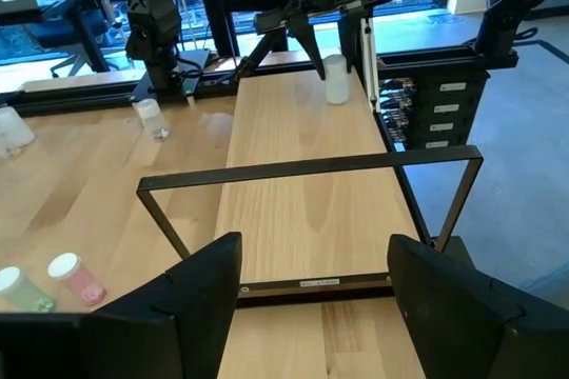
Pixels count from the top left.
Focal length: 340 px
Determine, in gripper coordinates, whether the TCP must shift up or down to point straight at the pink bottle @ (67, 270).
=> down
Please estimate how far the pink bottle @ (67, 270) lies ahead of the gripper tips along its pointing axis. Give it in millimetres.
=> 174 millimetres
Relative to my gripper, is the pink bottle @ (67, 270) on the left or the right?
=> left
